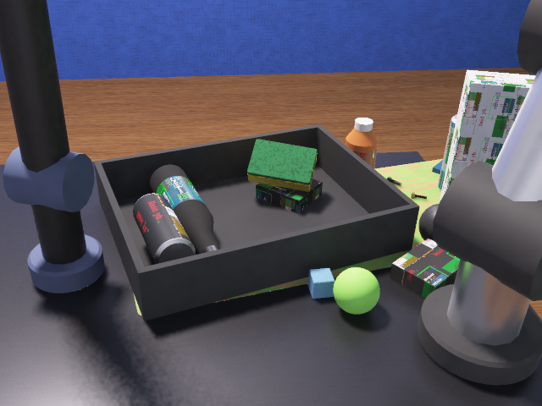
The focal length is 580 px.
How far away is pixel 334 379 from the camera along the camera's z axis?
2.131 feet

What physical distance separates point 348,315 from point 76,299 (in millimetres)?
349

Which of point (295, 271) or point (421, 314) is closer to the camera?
point (421, 314)

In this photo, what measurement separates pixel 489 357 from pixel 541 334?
81mm

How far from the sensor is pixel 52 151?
2.223 ft

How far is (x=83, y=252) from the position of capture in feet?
2.53

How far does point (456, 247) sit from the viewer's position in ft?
2.03

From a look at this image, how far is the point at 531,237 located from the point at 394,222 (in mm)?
277

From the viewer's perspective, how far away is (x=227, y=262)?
2.388 ft

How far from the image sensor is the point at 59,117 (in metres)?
0.67

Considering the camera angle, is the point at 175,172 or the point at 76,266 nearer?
the point at 76,266

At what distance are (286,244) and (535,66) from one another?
13.98 inches

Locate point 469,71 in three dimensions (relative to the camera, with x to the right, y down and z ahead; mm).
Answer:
(295, -196, 865)

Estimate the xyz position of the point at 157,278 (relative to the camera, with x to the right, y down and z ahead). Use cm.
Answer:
(-13.5, 9.0, 69.6)

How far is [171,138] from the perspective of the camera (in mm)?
2902

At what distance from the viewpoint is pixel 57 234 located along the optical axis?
0.73 m

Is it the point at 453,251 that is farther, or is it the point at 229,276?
the point at 229,276
